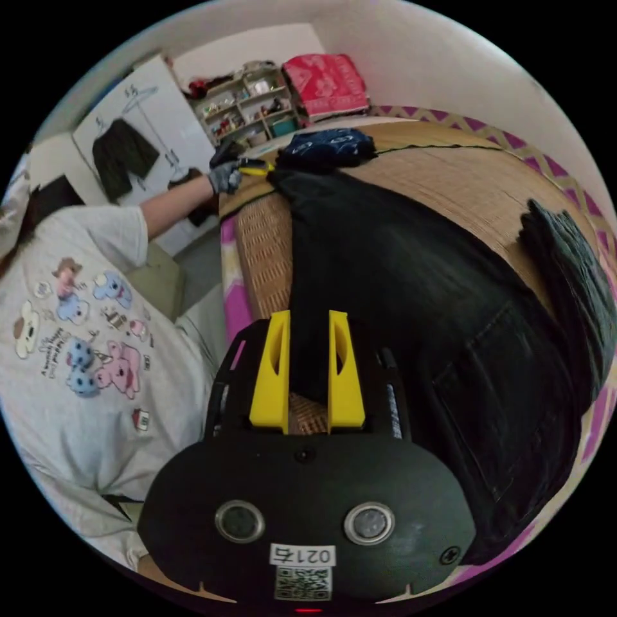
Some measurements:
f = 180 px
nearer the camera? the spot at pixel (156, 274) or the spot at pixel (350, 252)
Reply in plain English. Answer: The spot at pixel (156, 274) and the spot at pixel (350, 252) differ in depth, and the closer of them is the spot at pixel (350, 252).
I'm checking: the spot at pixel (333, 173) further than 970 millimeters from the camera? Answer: no
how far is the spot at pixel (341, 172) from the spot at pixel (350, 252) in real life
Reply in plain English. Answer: The vector from the spot at pixel (350, 252) to the spot at pixel (341, 172) has a length of 362 millimeters.
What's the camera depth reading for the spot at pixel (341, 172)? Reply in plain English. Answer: In camera coordinates, the spot at pixel (341, 172) has a depth of 434 millimeters.
